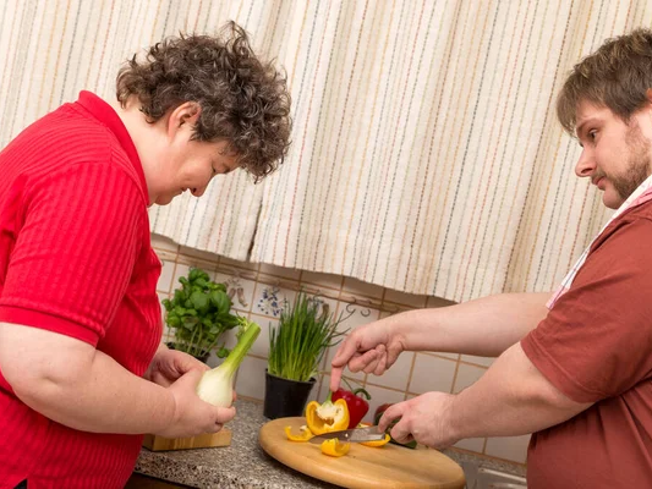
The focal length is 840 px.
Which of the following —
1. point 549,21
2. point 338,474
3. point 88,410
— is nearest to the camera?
point 88,410

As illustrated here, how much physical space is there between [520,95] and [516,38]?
14cm

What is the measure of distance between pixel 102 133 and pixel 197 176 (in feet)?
0.59

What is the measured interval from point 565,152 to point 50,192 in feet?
4.57

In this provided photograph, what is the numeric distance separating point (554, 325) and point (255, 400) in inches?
45.6

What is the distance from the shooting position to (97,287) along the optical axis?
101cm

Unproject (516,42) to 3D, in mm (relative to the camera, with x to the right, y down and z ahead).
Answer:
(461, -489, 2040)

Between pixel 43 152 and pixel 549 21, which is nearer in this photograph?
pixel 43 152

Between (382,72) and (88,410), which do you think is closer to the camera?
(88,410)

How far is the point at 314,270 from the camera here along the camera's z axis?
2.07 meters

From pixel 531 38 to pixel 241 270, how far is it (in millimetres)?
921

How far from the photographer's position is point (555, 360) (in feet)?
3.84

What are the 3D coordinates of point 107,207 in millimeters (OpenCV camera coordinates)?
(-264, -45, 1013)

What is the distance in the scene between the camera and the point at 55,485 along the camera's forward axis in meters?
1.15

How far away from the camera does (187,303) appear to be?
1972 mm

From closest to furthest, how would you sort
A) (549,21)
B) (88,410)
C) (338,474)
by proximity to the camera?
1. (88,410)
2. (338,474)
3. (549,21)

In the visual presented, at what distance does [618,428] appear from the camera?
1.20 m

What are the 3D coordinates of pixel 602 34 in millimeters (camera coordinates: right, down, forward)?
(659, -500, 2015)

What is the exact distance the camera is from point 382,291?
2.17m

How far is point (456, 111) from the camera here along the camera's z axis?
2072 millimetres

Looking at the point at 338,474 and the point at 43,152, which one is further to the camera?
the point at 338,474

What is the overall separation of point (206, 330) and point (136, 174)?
3.14 ft

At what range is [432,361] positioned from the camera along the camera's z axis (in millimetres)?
2161
